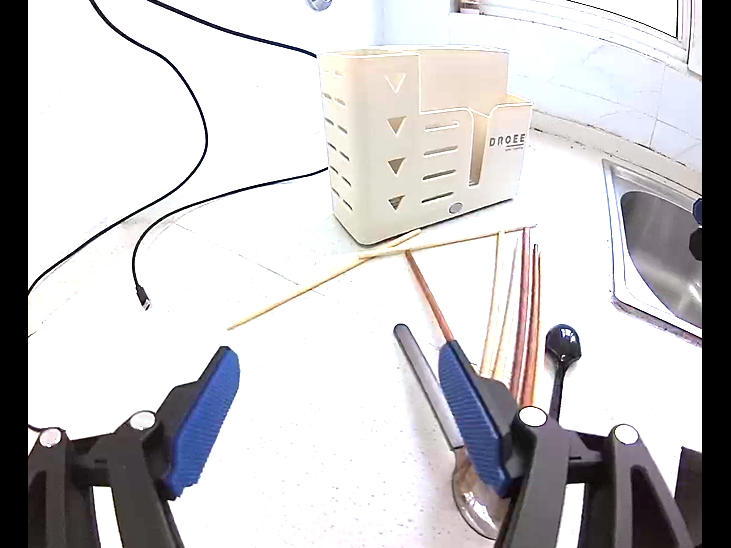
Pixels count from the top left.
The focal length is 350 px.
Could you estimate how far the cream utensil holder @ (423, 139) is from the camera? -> 27.5 centimetres
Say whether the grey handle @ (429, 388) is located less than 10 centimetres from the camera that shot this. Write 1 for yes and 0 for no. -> 0
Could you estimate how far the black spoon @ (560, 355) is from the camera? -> 22.0 centimetres
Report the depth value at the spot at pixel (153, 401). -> 20.6 centimetres
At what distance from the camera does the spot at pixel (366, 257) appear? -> 31.4 centimetres
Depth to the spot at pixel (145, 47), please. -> 26.2 centimetres
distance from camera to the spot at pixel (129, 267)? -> 31.9 centimetres
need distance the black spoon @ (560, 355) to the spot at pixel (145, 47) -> 49.1 centimetres
